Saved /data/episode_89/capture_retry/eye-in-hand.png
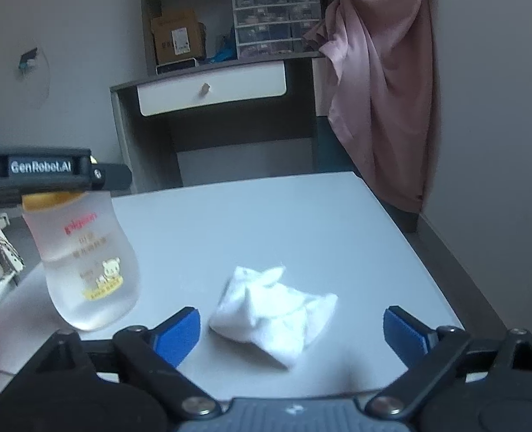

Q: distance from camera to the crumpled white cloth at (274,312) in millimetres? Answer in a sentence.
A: The distance from the camera to the crumpled white cloth at (274,312) comes out to 190 millimetres.
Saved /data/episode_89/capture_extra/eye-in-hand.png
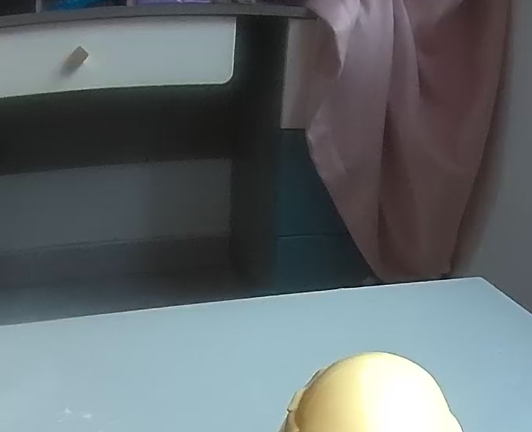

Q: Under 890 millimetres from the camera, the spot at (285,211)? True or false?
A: False
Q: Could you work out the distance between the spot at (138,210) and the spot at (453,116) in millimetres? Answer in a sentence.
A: The distance of the spot at (138,210) from the spot at (453,116) is about 1325 millimetres.
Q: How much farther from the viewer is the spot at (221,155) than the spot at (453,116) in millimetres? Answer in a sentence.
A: The camera's distance to the spot at (221,155) is greater than its distance to the spot at (453,116) by 805 millimetres.
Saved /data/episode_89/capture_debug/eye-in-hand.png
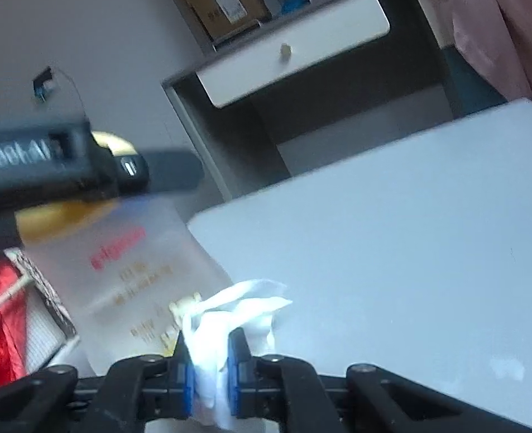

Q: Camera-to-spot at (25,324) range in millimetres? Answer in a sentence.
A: Along the camera's viewing axis, the spot at (25,324) is 741 millimetres out.
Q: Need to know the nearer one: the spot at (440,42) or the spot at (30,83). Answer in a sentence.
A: Comparing the spot at (440,42) with the spot at (30,83), the nearer to the camera is the spot at (440,42).
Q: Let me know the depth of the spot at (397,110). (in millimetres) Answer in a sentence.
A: In this image, the depth of the spot at (397,110) is roughly 2172 millimetres.
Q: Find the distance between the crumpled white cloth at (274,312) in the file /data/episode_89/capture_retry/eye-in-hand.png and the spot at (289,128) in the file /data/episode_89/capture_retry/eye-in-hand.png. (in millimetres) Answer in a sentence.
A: The crumpled white cloth at (274,312) in the file /data/episode_89/capture_retry/eye-in-hand.png and the spot at (289,128) in the file /data/episode_89/capture_retry/eye-in-hand.png are 2224 millimetres apart.
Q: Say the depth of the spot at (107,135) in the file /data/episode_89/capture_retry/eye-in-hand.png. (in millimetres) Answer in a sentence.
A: The distance between the lens and the spot at (107,135) in the file /data/episode_89/capture_retry/eye-in-hand.png is 2295 millimetres.
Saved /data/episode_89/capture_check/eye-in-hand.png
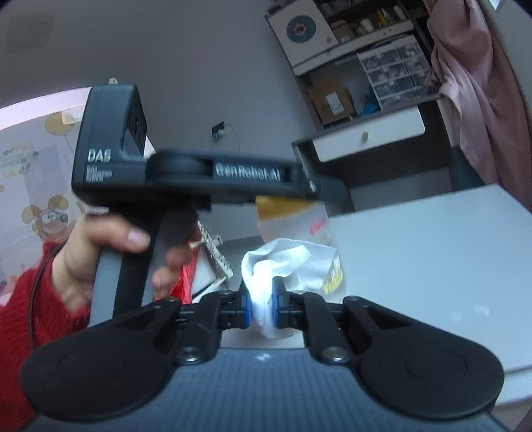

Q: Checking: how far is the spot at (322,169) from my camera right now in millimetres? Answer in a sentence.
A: The camera sees the spot at (322,169) at a depth of 2110 millimetres.
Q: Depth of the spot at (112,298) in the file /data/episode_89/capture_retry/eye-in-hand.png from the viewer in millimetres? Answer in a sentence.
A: The camera sees the spot at (112,298) in the file /data/episode_89/capture_retry/eye-in-hand.png at a depth of 252 millimetres.
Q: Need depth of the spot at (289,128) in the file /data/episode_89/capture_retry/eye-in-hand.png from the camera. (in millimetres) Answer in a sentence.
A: The spot at (289,128) in the file /data/episode_89/capture_retry/eye-in-hand.png is at a depth of 2298 millimetres.
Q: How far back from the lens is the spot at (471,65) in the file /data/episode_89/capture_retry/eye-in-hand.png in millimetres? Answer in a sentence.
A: The scene depth at the spot at (471,65) in the file /data/episode_89/capture_retry/eye-in-hand.png is 909 millimetres.
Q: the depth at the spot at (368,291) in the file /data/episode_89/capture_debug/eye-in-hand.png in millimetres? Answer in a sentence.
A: The range from the camera to the spot at (368,291) in the file /data/episode_89/capture_debug/eye-in-hand.png is 241 millimetres.
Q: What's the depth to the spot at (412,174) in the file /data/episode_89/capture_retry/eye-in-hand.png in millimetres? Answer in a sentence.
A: The spot at (412,174) in the file /data/episode_89/capture_retry/eye-in-hand.png appears at a camera distance of 1463 millimetres.
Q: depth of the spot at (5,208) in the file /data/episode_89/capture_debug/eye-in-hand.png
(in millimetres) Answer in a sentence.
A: The distance between the lens and the spot at (5,208) in the file /data/episode_89/capture_debug/eye-in-hand.png is 112 millimetres.
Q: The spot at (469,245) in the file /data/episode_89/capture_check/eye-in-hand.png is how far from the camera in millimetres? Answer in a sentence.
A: The scene depth at the spot at (469,245) in the file /data/episode_89/capture_check/eye-in-hand.png is 255 millimetres.
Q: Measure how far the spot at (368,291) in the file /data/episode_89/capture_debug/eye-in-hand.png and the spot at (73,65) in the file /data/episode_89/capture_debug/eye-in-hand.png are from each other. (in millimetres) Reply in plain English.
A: Straight-line distance, the spot at (368,291) in the file /data/episode_89/capture_debug/eye-in-hand.png to the spot at (73,65) in the file /data/episode_89/capture_debug/eye-in-hand.png: 2652 millimetres.
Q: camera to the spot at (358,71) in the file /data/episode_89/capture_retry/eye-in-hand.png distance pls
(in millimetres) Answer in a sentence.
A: From the lens, the spot at (358,71) in the file /data/episode_89/capture_retry/eye-in-hand.png is about 1362 millimetres away.
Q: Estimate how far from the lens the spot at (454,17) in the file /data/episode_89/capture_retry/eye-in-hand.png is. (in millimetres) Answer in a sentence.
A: The image puts the spot at (454,17) in the file /data/episode_89/capture_retry/eye-in-hand.png at a depth of 939 millimetres.
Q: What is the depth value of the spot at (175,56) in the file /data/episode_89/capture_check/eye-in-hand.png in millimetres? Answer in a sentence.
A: The distance from the camera to the spot at (175,56) in the file /data/episode_89/capture_check/eye-in-hand.png comes out to 2442 millimetres.
